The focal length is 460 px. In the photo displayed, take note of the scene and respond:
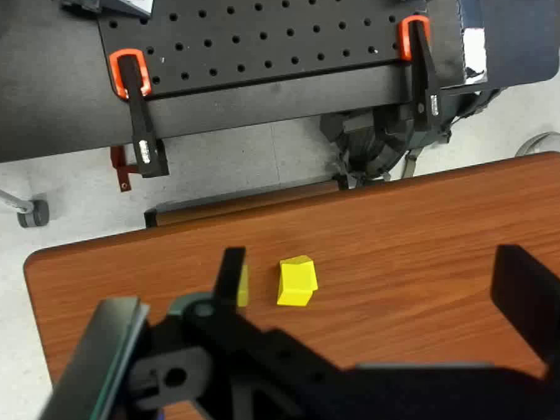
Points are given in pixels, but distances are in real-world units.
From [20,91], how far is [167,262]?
20.2cm

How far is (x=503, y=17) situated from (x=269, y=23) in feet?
0.796

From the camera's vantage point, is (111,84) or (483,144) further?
(483,144)

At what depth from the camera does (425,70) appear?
428 millimetres

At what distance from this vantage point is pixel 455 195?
1.656 ft

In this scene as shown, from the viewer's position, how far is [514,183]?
20.22 inches

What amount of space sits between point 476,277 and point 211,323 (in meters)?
0.481

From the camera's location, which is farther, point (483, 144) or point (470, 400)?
point (483, 144)

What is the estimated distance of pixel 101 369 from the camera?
3.62 inches

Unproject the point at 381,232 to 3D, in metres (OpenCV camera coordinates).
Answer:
(0.112, 0.025, 0.496)

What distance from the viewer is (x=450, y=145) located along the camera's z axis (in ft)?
4.389

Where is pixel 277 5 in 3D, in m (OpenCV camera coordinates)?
(-0.002, -0.188, 0.423)

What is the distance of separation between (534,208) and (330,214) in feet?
0.801

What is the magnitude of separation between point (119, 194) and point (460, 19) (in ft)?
3.206

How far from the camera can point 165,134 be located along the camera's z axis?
43.0 centimetres

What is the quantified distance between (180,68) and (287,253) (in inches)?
8.26

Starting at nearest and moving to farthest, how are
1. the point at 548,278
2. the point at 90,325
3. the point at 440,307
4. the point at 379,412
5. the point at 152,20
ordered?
the point at 379,412 → the point at 90,325 → the point at 548,278 → the point at 152,20 → the point at 440,307

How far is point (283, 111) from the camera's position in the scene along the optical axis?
1.459ft

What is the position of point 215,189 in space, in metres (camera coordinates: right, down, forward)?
(-0.174, -0.056, 1.245)

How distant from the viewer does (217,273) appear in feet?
1.552

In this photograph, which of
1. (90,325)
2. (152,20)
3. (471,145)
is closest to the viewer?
(90,325)

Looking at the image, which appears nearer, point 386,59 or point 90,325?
point 90,325

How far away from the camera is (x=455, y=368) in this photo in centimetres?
9.4
